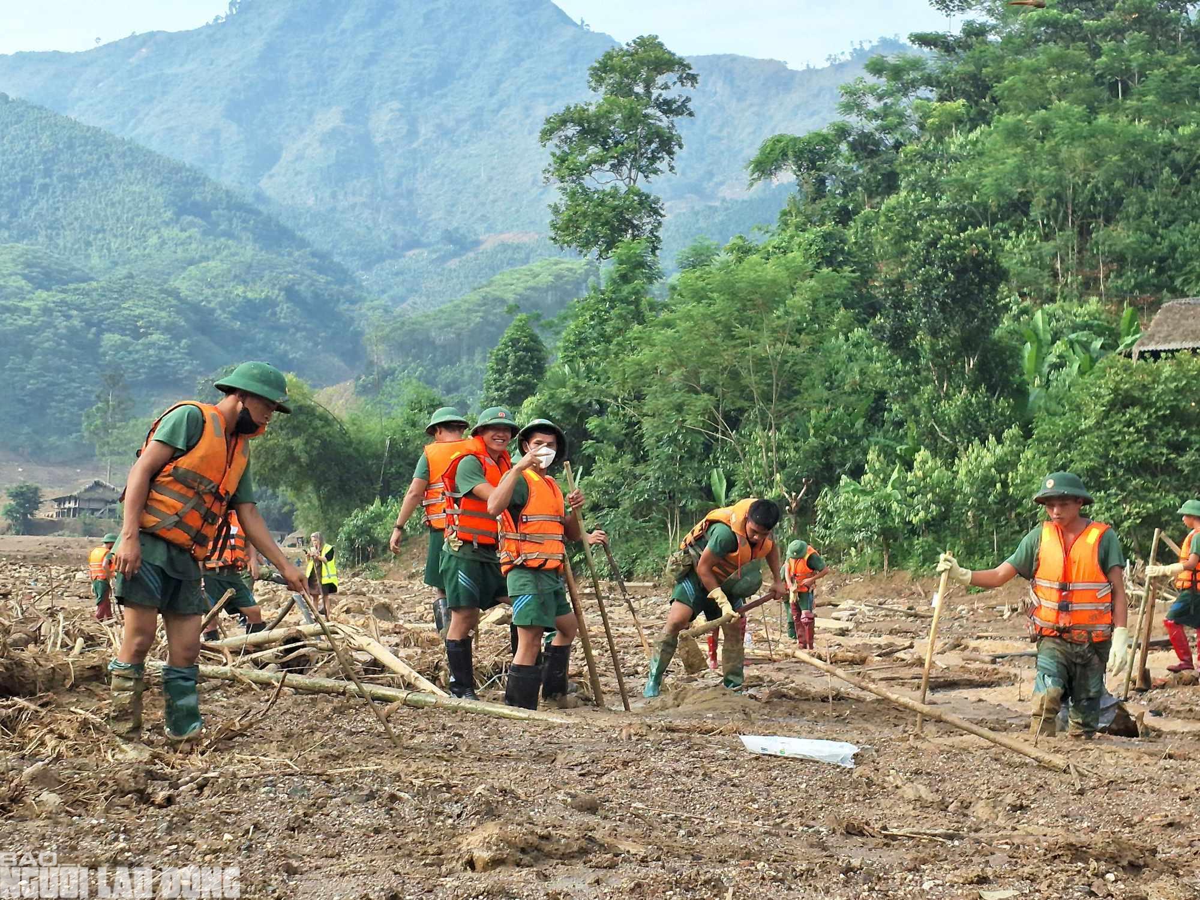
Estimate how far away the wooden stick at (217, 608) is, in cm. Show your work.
Opposite edges: (227, 589), (208, 632)
Physical size ~ 25.8 cm
Apparent size = sqrt((227 - 208)**2 + (632 - 589)**2) = 47 px
Focal length ~ 1350 px
Depth = focal length * physical size / apparent size = 1350 * 25.8 / 47 = 741.1 cm
